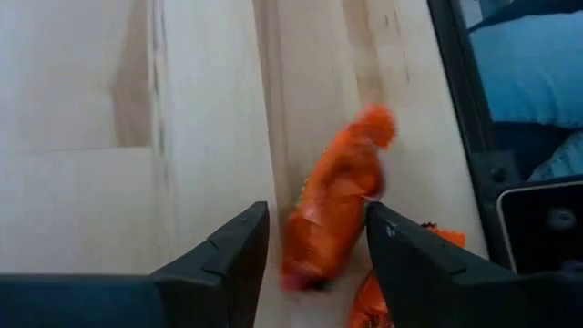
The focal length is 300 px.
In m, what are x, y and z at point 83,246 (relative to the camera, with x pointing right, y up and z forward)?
(-0.071, -0.027, 0.098)

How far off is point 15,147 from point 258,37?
99 mm

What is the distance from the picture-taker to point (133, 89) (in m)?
0.113

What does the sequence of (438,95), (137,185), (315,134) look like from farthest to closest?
(438,95) > (315,134) > (137,185)

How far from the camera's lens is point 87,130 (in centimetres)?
10.6

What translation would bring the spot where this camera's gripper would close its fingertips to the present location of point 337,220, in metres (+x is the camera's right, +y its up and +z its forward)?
(0.005, 0.001, -0.010)

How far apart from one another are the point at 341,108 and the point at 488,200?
0.257ft

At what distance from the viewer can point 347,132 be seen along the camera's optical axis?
0.109 metres

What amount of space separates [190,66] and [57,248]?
8.1 cm

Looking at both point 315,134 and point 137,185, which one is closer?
point 137,185

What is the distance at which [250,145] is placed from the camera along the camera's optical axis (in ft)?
0.392

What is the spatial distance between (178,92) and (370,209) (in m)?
0.086

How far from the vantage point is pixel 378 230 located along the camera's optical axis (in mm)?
91

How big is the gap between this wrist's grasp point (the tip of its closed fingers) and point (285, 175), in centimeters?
2.3

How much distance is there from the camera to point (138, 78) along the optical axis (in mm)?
114

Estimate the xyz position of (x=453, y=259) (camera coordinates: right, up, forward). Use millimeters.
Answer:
(35, -21, 65)

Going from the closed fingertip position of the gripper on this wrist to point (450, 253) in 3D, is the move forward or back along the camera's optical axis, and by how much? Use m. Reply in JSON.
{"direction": "back", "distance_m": 0.042}

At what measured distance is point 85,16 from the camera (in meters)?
0.114

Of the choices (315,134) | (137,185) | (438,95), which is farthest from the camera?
(438,95)

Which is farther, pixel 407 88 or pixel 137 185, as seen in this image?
pixel 407 88

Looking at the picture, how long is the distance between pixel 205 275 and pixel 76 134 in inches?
3.30

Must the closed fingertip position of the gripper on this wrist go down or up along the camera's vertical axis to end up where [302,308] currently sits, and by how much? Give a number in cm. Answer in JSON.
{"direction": "down", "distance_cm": 3.4}

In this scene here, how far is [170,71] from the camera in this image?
11.8 cm

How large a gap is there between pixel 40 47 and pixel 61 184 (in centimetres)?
5.3

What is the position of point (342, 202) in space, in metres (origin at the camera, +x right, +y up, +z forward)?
(0.016, -0.012, 0.101)

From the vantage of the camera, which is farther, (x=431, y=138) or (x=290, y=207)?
(x=431, y=138)

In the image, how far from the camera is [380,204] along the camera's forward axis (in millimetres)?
101
